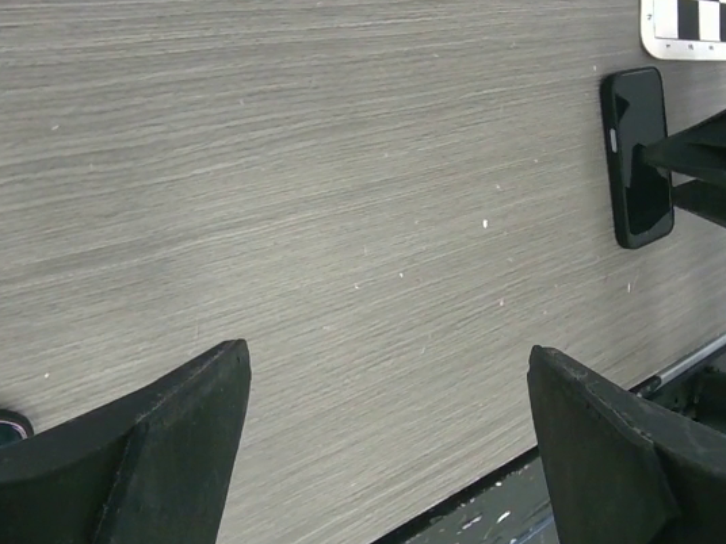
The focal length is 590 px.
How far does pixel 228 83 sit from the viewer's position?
0.321 meters

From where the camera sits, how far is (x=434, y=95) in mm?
390

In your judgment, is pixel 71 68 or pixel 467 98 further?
pixel 467 98

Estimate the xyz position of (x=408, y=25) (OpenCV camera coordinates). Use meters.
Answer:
(0.030, -0.159, 0.375)

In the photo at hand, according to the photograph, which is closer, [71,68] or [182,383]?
[182,383]

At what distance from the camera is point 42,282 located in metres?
0.284

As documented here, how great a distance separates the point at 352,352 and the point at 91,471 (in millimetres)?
302

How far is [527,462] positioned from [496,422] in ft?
0.183

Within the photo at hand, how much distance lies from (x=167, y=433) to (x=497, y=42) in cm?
39.1

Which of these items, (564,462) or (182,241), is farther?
(182,241)

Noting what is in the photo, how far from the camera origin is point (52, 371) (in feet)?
0.948

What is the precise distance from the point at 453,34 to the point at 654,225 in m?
0.263

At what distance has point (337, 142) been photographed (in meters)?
0.357

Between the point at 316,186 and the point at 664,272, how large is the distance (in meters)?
0.375

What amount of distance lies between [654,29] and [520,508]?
0.431 metres

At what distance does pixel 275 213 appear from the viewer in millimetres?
340

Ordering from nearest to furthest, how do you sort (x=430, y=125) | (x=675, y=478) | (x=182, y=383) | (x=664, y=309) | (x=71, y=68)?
(x=675, y=478), (x=182, y=383), (x=71, y=68), (x=430, y=125), (x=664, y=309)

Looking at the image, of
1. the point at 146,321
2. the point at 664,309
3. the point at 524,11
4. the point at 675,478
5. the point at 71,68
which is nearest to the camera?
the point at 675,478

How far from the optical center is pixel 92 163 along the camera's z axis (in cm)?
29.0

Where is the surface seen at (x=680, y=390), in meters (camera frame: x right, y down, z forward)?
(0.315, 0.117, 0.557)

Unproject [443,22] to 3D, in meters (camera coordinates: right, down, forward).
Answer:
(0.054, -0.167, 0.389)

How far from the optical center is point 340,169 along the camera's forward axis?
0.359m

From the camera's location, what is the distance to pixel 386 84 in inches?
14.58
